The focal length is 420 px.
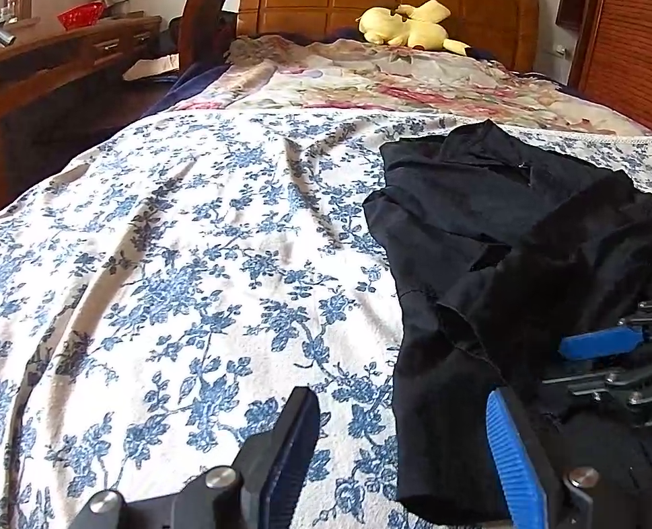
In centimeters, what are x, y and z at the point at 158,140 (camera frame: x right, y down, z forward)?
(-29.4, -21.1, 64.8)

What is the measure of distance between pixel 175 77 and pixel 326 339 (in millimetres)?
1454

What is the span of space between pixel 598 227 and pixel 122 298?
0.482 meters

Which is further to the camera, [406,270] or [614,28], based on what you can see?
[614,28]

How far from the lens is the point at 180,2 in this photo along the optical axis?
1.708 metres

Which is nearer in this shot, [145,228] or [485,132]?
[145,228]

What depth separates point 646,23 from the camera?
3.340ft

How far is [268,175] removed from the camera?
0.516m

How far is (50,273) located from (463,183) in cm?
46.6

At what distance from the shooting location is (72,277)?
321 millimetres

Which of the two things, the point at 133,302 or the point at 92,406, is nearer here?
the point at 92,406

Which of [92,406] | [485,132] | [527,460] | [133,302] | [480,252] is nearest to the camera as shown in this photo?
[527,460]

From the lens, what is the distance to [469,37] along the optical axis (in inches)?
67.36

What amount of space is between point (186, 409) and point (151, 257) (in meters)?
0.189

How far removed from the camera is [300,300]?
31.9 centimetres

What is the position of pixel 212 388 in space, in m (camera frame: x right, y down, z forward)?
(-0.067, 0.069, 0.223)

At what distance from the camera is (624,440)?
0.167 meters

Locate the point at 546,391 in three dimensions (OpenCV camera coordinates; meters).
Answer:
(0.123, 0.072, 0.203)

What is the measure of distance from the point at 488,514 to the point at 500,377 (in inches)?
3.49

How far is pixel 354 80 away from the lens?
1165mm

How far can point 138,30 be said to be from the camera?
1542 millimetres

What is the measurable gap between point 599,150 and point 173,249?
0.871 m

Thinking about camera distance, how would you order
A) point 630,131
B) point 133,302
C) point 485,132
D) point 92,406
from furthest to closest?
point 630,131
point 485,132
point 133,302
point 92,406
